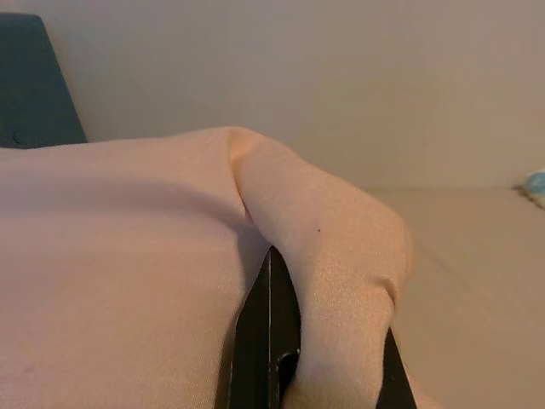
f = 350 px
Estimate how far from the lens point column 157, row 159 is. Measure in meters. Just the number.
0.122
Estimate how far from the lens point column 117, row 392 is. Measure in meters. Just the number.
0.071
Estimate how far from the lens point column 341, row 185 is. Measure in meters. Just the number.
0.101
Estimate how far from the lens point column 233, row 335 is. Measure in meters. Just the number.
0.075
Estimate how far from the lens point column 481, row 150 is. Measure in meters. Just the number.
0.874
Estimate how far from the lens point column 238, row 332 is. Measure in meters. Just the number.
0.067
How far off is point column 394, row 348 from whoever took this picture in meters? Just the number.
0.061
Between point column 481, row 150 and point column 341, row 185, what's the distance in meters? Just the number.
0.934
